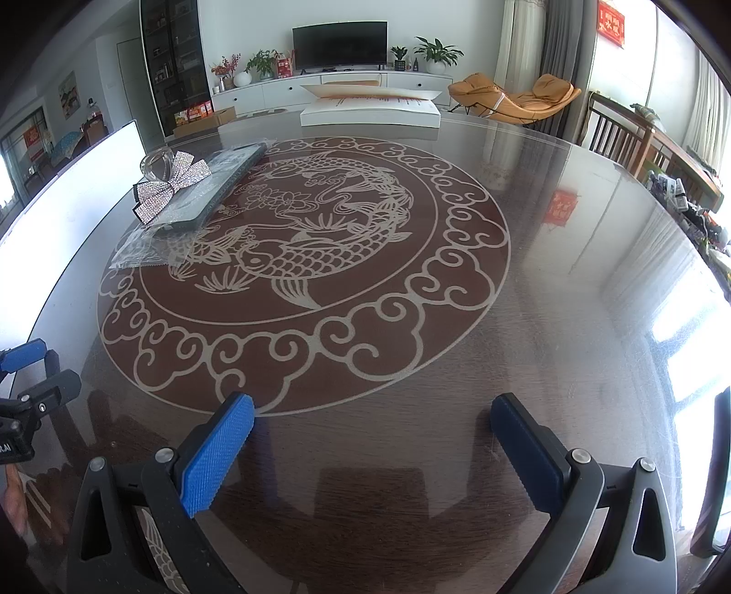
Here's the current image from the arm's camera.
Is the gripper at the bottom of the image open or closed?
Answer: It is open.
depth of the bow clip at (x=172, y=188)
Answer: 7.9 in.
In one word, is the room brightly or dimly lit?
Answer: Brightly
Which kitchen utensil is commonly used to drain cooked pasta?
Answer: A colander
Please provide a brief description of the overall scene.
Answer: A gripper with blue-padded fingers is positioned over a glossy dark table decorated with a circular fish design. A sparkly bow and a flat, dark item in clear plastic rest on the table, and a flat white box lies toward its far side. The background shows a living area with a television, potted plants and a tan lounge chair.
